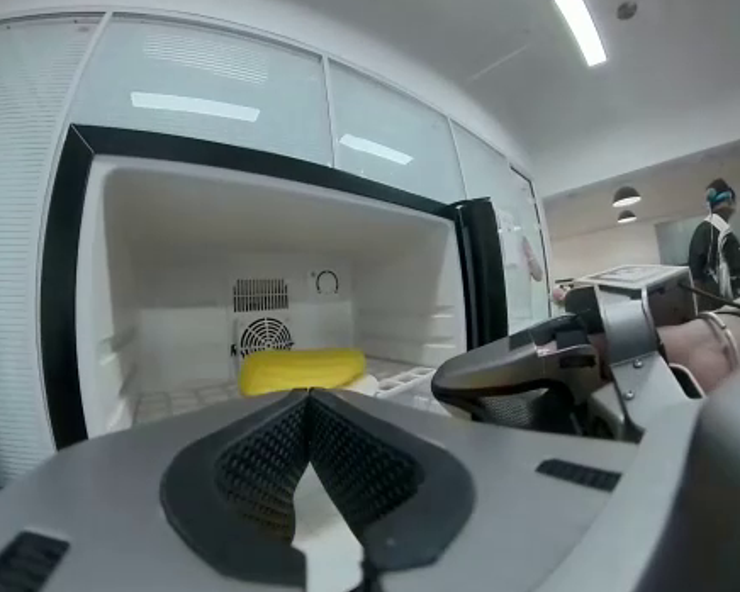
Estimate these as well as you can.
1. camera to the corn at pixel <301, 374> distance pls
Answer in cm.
About 22.4 cm
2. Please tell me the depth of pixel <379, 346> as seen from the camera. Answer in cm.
About 41.7 cm
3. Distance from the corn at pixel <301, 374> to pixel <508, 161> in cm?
About 311.0 cm
